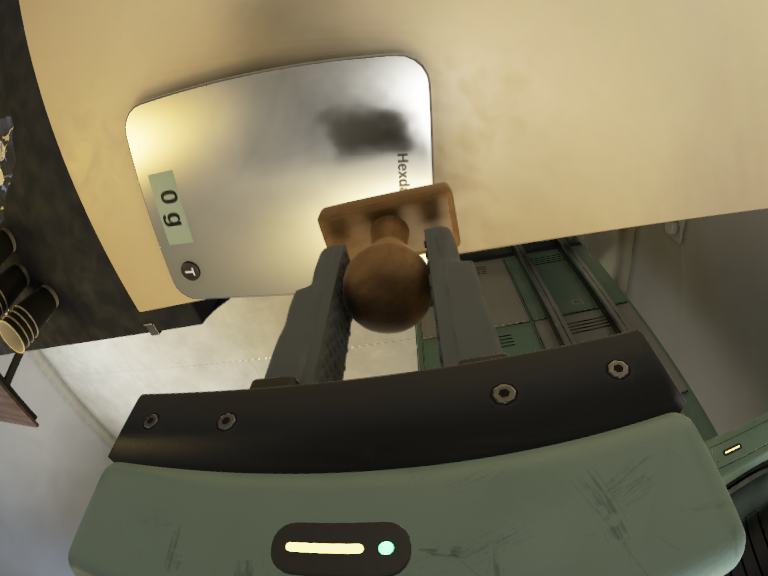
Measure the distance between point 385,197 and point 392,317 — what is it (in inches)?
2.68

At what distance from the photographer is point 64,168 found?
1.430 feet

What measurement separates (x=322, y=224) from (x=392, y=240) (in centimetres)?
4.5

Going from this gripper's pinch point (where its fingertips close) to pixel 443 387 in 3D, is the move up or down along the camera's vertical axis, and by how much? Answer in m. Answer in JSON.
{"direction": "down", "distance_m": 0.029}

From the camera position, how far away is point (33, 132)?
1.295 feet

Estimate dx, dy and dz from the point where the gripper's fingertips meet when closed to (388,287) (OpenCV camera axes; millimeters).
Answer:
(-1, 12, -35)

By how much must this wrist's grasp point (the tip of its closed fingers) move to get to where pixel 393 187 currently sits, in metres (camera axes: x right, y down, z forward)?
(0.004, -0.054, 0.092)

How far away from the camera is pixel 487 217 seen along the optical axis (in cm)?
27.3

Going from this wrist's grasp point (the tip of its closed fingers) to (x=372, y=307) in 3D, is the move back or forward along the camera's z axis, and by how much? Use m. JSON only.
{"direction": "back", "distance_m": 0.033}

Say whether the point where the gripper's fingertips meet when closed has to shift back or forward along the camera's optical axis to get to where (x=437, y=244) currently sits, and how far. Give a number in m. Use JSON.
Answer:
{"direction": "back", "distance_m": 0.022}

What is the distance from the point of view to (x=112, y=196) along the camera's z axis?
263 mm

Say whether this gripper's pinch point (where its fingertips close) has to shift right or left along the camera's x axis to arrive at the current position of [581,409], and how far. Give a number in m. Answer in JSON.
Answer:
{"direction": "right", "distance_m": 0.028}

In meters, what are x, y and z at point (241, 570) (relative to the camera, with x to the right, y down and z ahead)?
(-0.019, 0.039, 0.039)

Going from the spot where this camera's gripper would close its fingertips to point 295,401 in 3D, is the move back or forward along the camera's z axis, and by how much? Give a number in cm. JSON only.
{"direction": "back", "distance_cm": 8.6}

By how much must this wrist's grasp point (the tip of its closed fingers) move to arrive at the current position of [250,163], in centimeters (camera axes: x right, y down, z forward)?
(-9.2, -7.1, 8.3)

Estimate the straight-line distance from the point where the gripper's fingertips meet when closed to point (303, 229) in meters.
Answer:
0.128

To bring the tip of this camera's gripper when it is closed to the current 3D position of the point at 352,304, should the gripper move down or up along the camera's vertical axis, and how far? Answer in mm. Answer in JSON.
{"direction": "down", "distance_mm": 18}

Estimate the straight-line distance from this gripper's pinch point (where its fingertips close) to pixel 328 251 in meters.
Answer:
0.025

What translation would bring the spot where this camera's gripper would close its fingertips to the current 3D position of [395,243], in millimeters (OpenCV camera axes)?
(2, -3, -24)
